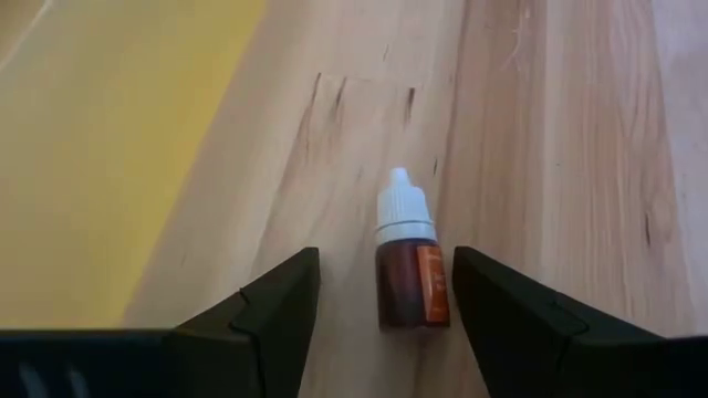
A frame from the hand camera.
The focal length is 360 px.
[INFO] the label at (431, 269) sideways distance from gripper (inches; positive means left): -0.4
[INFO] horizontal and vertical gripper correction for the white cap at (404, 216) (inches; positive means left and up): (-0.2, 0.5)
[INFO] Euclidean distance to the red bottle at (412, 287) from fingertips (inches): 0.6
